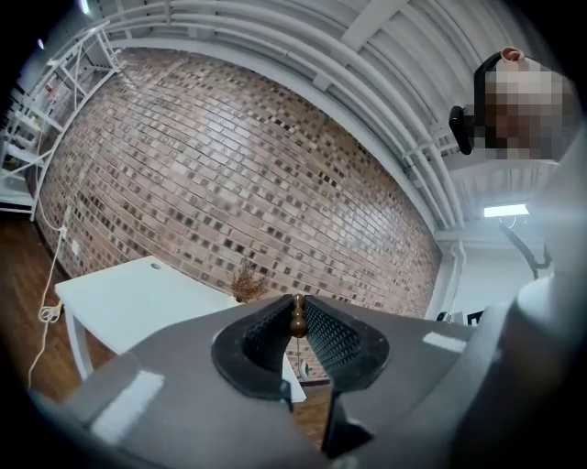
Measured from the camera, the spot at x=247, y=156 is 79.2 cm away.
From the spoon located at x=297, y=321 to the spot at x=247, y=156 it is 94.3 cm.
Between the spoon located at x=297, y=321 and the spot at x=279, y=194, the one that lies farther from the camera is the spot at x=279, y=194.
Comparing the spot at x=174, y=183 and the spot at x=239, y=114, the smaller distance from the camera belongs to the spot at x=174, y=183.
The depth gap between the spot at x=255, y=212 and the farther spot at x=401, y=163 is 58.8 cm.
The spot at x=300, y=136 sits 92.3 cm from the camera.
